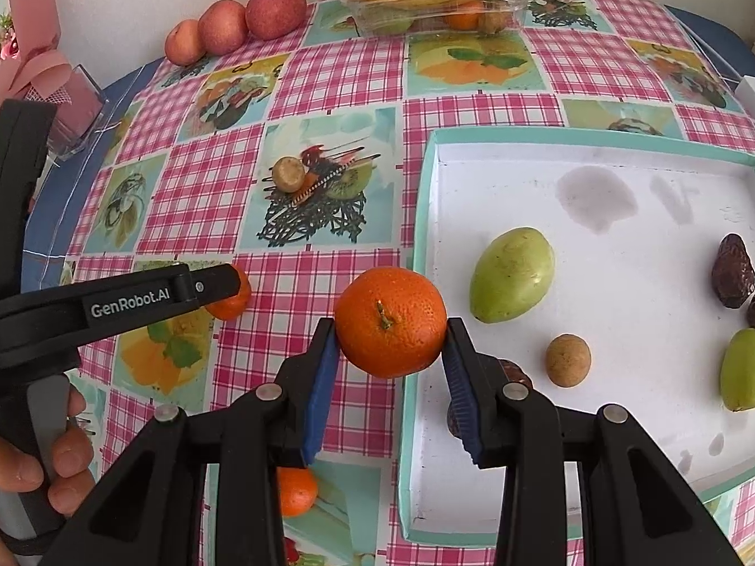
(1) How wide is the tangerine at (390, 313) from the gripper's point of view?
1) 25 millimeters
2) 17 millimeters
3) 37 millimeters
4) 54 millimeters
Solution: 3) 37 millimeters
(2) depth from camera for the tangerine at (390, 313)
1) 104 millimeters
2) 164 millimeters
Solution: 1) 104 millimeters
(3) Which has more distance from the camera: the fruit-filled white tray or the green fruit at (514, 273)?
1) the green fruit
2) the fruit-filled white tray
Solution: 2) the fruit-filled white tray
